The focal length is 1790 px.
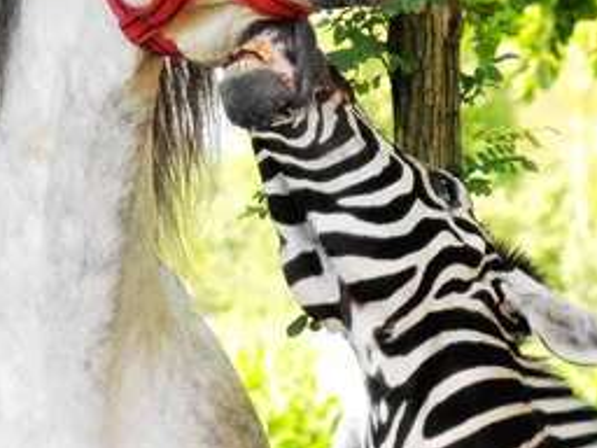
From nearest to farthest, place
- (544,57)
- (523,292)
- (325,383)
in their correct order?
(523,292)
(544,57)
(325,383)

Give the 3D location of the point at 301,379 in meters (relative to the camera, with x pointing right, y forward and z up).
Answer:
(0.02, 13.57, -1.16)

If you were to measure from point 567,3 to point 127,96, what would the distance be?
6.88 meters

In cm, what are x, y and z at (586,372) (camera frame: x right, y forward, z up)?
(223, 1407, -114)

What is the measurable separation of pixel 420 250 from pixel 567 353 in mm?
465

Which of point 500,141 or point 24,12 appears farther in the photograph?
point 500,141

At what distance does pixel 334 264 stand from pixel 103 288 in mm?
434

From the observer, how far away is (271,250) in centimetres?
3732

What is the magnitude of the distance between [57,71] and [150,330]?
21.3 inches

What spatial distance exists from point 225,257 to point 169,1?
37.4 meters

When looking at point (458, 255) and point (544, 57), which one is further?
point (544, 57)

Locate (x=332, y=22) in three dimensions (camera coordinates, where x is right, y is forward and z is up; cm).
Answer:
(8, 431, 49)

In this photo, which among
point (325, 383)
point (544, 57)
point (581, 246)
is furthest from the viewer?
point (581, 246)

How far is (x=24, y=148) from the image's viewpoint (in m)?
3.30

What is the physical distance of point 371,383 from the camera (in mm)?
3364

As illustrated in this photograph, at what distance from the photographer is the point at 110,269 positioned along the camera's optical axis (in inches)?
130

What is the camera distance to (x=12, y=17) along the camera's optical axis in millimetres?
3327

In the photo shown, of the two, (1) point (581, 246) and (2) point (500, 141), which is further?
(1) point (581, 246)

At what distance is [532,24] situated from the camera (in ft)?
35.8

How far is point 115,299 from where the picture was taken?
10.8 feet

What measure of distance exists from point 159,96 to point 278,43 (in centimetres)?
52

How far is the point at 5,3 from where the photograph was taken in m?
3.33

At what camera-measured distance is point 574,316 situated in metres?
2.98
